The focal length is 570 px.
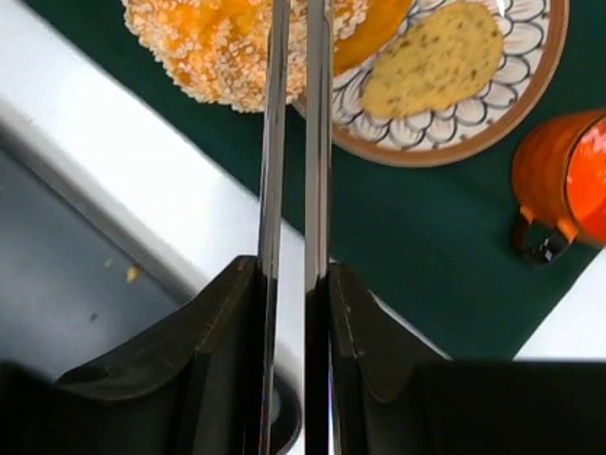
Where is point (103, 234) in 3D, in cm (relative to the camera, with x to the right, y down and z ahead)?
(-13.9, 0.5, 40.2)

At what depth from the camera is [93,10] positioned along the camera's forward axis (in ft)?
1.241

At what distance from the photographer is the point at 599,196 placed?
0.417 m

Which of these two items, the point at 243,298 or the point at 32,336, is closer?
the point at 243,298

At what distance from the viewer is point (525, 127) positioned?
41.1cm

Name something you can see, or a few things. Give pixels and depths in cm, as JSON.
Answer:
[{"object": "bun", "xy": [198, 13], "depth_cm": 20.5}]

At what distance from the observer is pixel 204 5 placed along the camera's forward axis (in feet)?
0.669

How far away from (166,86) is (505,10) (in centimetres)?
23.8

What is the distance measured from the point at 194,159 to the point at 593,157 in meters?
0.293

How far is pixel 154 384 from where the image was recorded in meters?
0.068

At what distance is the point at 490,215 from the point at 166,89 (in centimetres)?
24.9

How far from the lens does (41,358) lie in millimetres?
418

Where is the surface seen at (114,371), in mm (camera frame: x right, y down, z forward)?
(-25, 19, 76)

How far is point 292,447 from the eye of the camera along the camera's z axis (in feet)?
1.451

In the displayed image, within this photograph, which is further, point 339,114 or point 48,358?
point 48,358

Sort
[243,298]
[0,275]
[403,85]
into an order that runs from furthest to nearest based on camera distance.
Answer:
1. [0,275]
2. [403,85]
3. [243,298]

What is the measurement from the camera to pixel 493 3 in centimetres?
38.2

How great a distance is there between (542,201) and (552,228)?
0.019 metres
